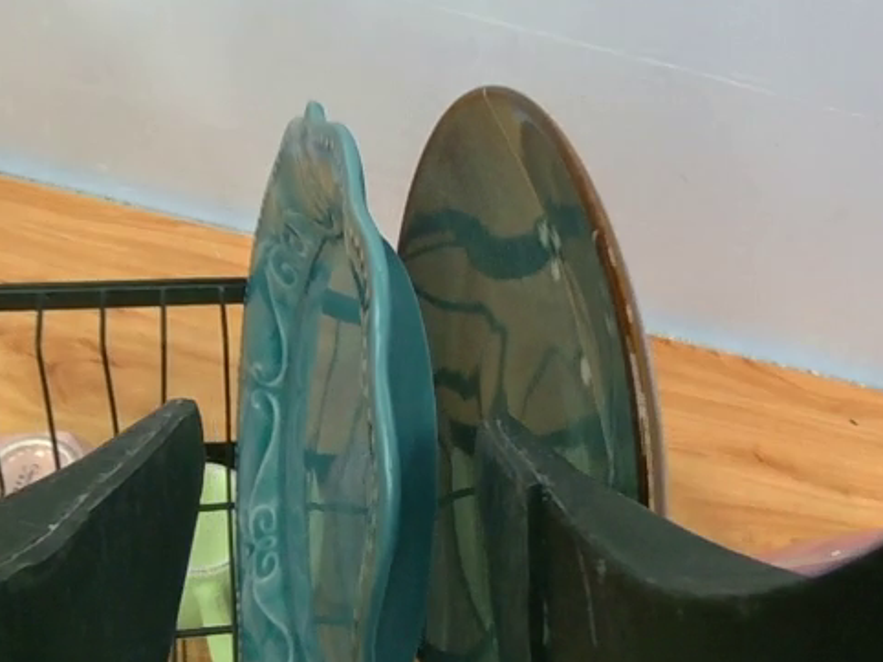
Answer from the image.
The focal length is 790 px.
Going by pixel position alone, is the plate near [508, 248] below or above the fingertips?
Above.
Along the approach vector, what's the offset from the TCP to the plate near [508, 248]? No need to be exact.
0.06 m.
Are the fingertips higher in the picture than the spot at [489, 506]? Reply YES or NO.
YES.
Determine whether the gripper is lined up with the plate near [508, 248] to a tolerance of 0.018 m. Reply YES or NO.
NO.
